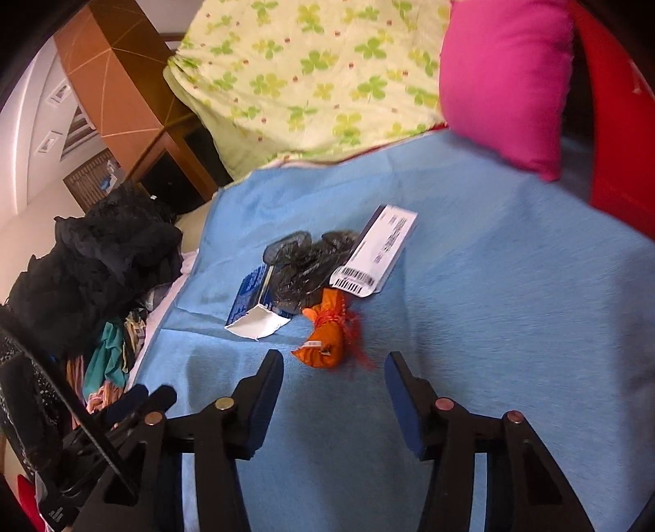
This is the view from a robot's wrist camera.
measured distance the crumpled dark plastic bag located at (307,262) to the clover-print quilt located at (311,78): 79.9 cm
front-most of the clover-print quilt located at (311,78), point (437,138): point (437,138)
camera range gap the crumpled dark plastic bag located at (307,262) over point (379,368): 5.3 cm
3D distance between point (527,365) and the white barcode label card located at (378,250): 16.3 cm
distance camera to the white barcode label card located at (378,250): 23.1 cm
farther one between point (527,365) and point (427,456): point (527,365)
